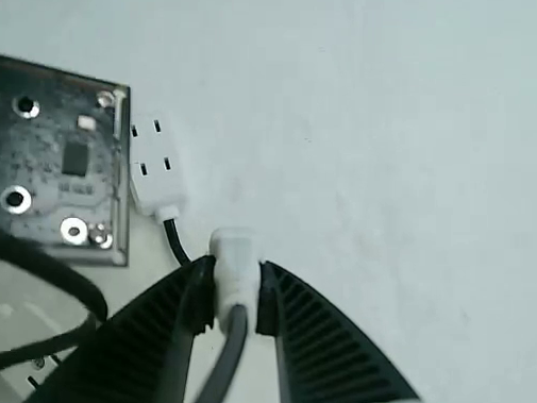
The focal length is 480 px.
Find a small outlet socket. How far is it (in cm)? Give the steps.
Position in the image: (155, 167)
Endpoints: (153, 113), (161, 221)
Apparent span = √((161 - 153)² + (221 - 113)²) = 108 px
Real span ≈ 5.7 cm
Depth = focal length × real span / apparent span = 480 × 5.7 / 108 = 25.3 cm
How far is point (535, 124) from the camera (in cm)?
28.3
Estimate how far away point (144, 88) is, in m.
0.282
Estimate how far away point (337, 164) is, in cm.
26.8
